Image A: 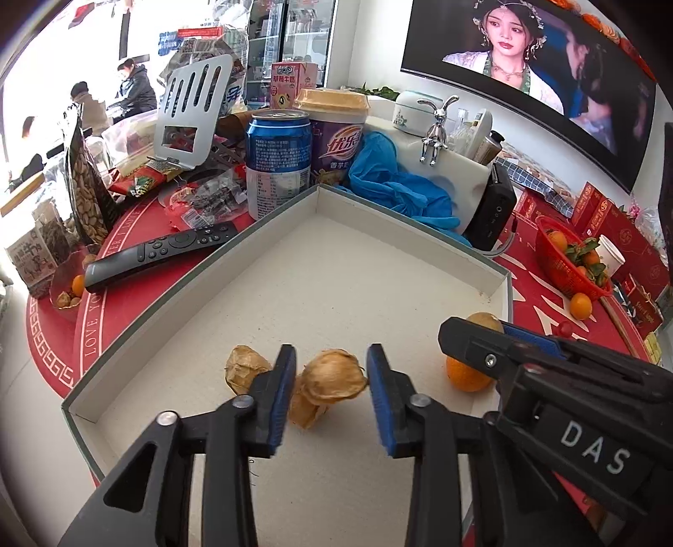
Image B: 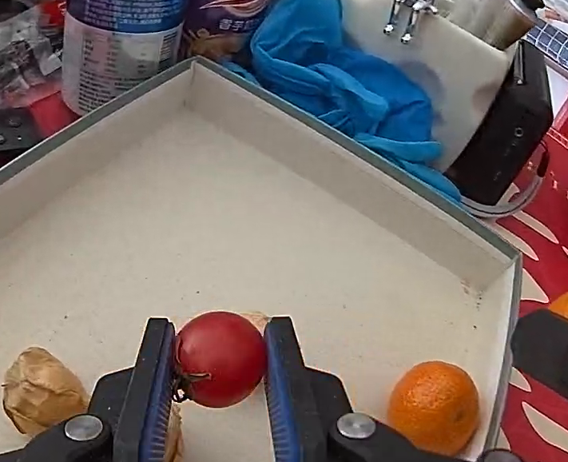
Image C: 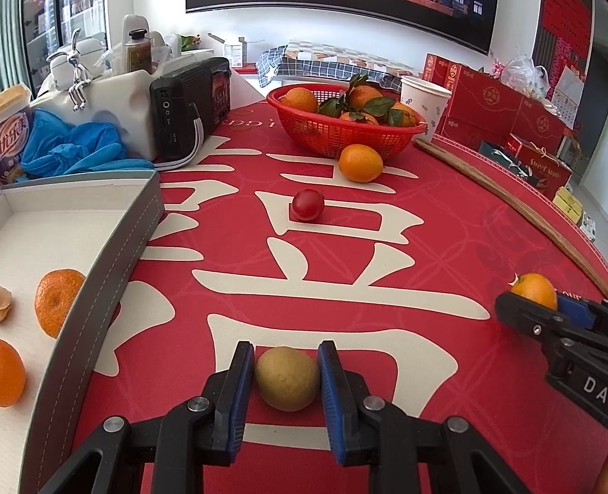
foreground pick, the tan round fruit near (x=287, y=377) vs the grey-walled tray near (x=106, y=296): The tan round fruit
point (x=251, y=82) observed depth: 1.359 m
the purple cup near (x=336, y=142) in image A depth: 0.227 m
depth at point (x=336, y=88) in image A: 1.506 m
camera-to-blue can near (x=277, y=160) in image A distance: 0.198 m
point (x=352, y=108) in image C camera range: 0.247 m
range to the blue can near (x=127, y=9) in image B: 0.201 m
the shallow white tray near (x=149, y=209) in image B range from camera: 0.214 m
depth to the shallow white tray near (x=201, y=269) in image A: 0.155 m
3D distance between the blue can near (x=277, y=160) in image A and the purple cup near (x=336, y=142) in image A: 0.068 m
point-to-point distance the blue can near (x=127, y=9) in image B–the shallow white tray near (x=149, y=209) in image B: 0.094 m
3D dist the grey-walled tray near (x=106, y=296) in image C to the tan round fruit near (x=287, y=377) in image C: 0.101 m
